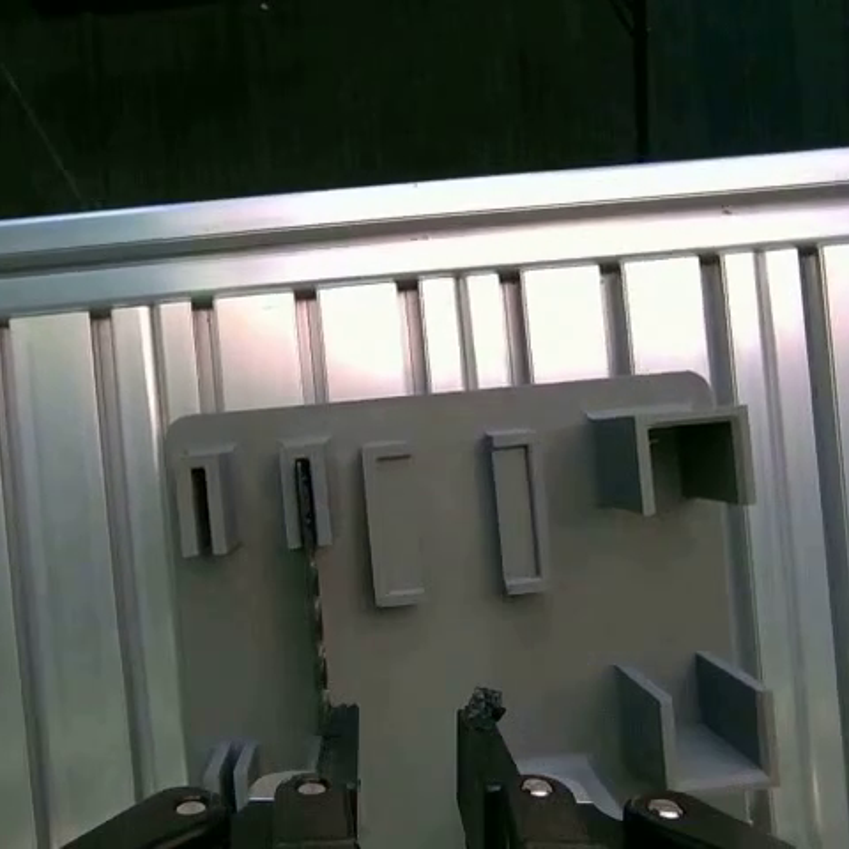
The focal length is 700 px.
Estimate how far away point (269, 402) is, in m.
0.269
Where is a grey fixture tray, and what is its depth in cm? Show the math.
Location: (524, 540)
Edges: (182, 643), (728, 595)
Size in pixels = √((728 − 182)² + (643 − 595)²) = 548 px
True size ≈ 20.9 cm
Depth = focal length × true size ÷ size in pixels = 700 × 20.9 ÷ 548 = 26.7 cm
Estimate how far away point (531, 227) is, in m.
0.272
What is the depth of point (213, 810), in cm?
11.4
